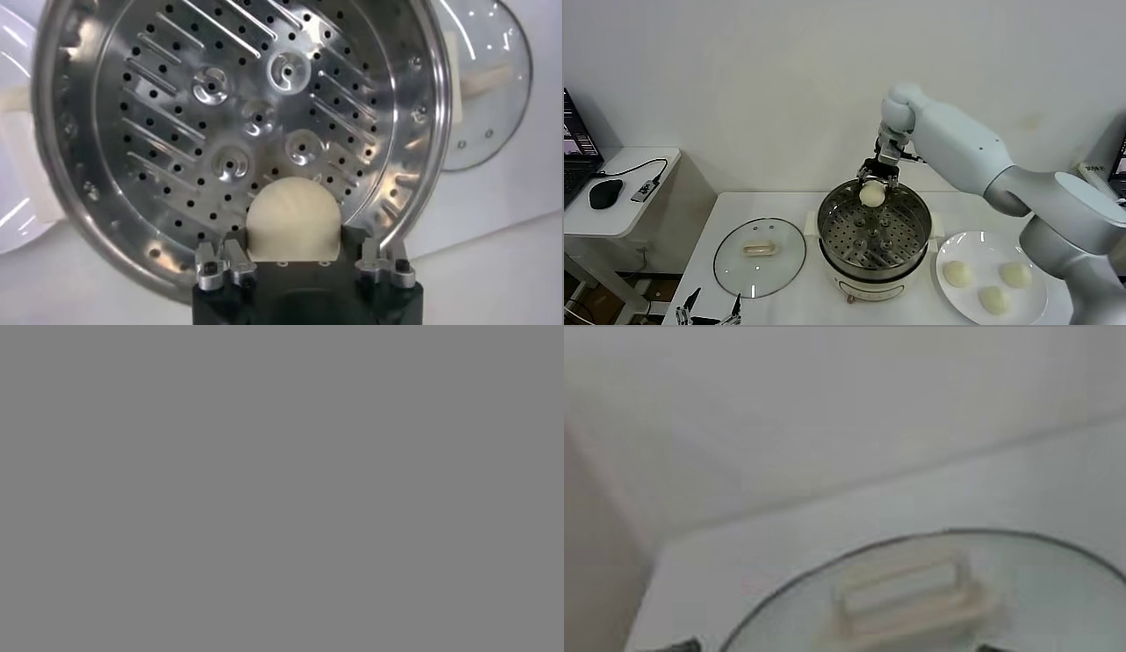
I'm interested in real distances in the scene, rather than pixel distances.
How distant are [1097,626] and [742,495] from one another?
0.38 m

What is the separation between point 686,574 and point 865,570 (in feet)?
0.81

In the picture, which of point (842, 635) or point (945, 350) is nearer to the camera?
point (842, 635)

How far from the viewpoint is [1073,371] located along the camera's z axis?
2.168 feet

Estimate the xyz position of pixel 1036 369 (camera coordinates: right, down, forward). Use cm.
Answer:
(17.5, -11.0, 65.9)

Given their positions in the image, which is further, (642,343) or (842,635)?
(642,343)

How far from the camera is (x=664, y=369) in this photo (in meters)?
0.64

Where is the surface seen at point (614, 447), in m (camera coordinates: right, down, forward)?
(-0.222, -0.041, 0.672)

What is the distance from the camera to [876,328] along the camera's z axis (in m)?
0.64

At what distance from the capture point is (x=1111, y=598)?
0.45 meters

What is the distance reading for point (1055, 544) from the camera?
0.52m

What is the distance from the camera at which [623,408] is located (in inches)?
25.85

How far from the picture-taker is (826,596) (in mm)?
532

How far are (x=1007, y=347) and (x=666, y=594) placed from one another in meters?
0.38

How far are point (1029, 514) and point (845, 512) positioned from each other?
0.17 meters

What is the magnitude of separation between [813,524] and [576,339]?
273 mm

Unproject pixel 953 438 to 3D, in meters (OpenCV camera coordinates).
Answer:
(0.103, -0.049, 0.683)

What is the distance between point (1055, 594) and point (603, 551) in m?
0.46

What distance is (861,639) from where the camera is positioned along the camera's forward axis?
43.0 cm

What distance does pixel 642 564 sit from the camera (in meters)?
0.72
